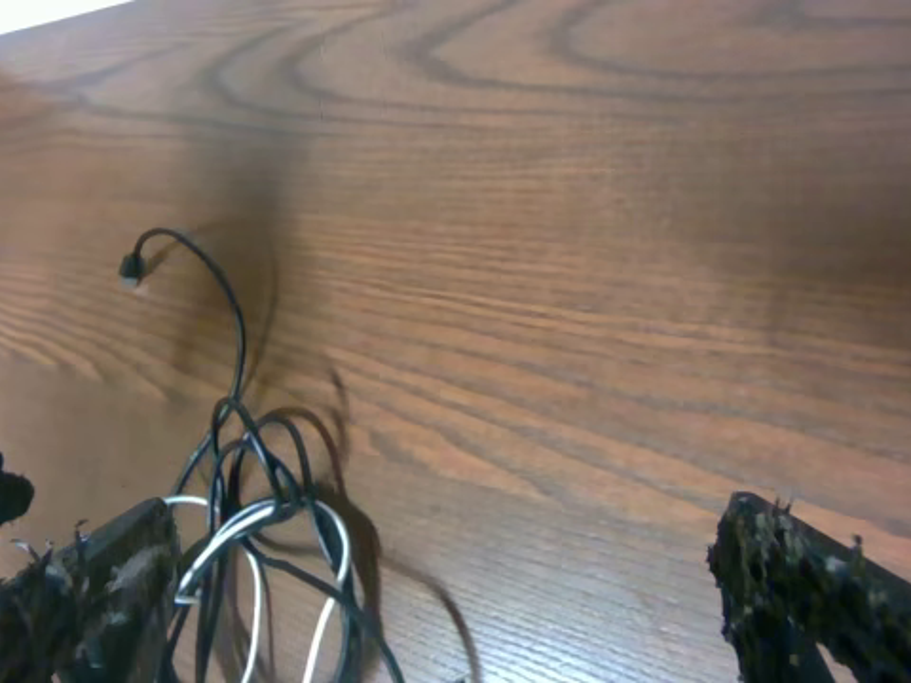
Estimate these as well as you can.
To be in line with the small plug at (133, 264), the fingertips should slide 22.0cm to the left.
